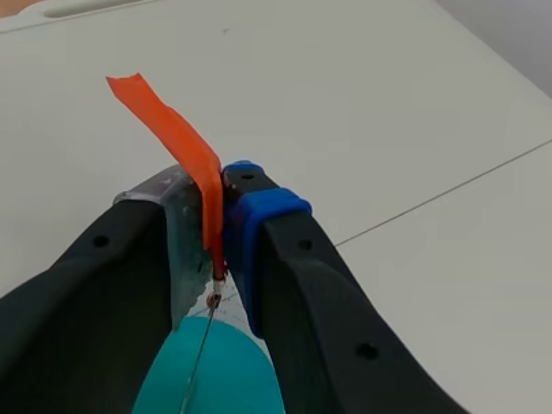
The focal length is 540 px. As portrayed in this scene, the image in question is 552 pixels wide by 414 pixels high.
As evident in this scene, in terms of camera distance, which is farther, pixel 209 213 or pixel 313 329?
pixel 209 213

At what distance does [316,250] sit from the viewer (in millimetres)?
92

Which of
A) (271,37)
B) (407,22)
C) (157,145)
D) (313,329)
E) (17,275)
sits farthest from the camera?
(407,22)

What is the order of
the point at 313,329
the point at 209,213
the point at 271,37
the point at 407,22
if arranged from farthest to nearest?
the point at 407,22 → the point at 271,37 → the point at 209,213 → the point at 313,329

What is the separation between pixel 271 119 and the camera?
36.0cm

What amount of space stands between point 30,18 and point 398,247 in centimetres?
30.5

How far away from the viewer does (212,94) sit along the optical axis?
0.365m

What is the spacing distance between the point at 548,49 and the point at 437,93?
236mm

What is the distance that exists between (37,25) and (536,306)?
14.82 inches

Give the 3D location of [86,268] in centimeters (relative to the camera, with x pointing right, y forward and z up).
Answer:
(-2.9, 8.2, -0.9)

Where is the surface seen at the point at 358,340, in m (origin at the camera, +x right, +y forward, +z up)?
(0.011, 0.070, -0.017)

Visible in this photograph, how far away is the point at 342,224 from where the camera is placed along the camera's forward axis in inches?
12.53

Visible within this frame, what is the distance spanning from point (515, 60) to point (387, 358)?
1.978 feet

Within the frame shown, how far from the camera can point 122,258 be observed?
8.7cm

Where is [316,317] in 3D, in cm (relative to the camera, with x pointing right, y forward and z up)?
(0.5, 7.4, -1.5)

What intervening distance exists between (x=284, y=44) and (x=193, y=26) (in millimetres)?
72

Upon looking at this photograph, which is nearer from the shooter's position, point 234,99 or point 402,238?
point 402,238

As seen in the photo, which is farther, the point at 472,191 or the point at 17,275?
the point at 472,191

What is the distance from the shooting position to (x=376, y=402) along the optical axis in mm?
61

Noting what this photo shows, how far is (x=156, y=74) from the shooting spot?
1.207ft

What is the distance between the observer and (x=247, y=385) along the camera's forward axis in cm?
23.5

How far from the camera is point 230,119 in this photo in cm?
35.5

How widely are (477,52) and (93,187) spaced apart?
325 mm
